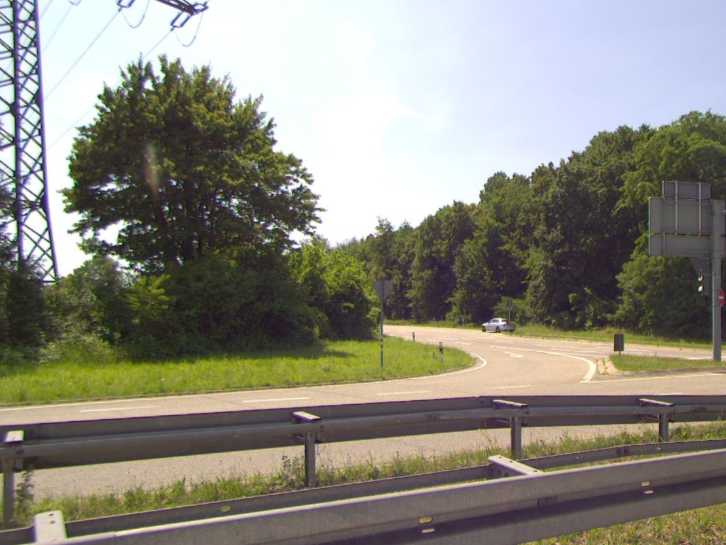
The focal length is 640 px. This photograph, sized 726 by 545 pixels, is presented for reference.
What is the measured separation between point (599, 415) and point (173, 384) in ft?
36.6

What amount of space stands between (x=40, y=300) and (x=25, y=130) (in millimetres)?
10727

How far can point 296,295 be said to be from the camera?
92.9 ft

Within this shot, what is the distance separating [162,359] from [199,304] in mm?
3869

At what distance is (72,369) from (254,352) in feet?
21.0

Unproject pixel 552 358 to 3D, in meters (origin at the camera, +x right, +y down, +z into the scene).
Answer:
(7.98, 3.47, 26.24)

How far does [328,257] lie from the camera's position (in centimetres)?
3928

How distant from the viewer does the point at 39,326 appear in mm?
21755

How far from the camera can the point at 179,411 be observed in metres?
11.2

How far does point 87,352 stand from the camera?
20.2 m

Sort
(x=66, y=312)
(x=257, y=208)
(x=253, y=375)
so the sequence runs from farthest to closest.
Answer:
(x=257, y=208) → (x=66, y=312) → (x=253, y=375)

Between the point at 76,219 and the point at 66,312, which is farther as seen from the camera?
the point at 76,219

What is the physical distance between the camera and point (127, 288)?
23871 mm

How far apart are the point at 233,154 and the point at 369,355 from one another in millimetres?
9487

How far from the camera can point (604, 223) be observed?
64.9m

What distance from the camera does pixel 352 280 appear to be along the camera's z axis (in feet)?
121

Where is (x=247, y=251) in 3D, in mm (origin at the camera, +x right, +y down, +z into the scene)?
(-5076, -875, 29648)

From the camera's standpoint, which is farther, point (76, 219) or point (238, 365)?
point (76, 219)

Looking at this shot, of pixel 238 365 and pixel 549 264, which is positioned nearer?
pixel 238 365

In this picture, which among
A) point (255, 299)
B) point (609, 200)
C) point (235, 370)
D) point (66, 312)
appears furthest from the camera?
point (609, 200)

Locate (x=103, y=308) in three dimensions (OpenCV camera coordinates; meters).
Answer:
(-8.46, 1.17, 22.38)

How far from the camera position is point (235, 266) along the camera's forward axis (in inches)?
957

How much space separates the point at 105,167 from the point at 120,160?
140 cm
